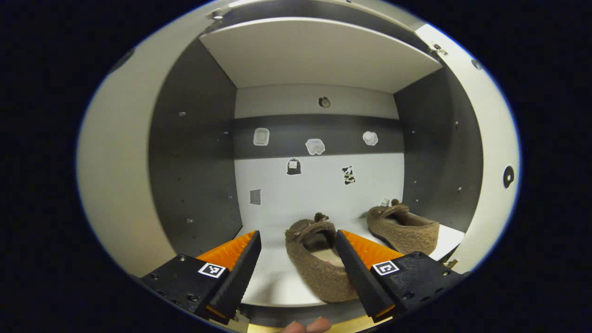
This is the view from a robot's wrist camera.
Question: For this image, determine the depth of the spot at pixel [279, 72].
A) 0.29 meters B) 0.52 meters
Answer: A

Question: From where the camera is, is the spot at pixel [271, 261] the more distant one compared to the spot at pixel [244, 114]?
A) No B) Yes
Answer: A

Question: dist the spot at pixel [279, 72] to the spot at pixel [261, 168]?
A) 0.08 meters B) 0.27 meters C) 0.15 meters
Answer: B

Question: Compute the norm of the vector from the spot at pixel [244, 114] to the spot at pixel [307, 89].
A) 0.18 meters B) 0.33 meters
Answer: A

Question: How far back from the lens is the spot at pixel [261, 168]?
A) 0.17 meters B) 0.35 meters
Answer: B

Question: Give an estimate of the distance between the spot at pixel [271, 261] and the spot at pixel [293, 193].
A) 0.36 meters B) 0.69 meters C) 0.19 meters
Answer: C

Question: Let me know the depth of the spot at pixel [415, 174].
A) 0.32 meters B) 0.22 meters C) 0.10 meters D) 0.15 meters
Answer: A

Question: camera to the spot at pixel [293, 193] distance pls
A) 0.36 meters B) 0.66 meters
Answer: A

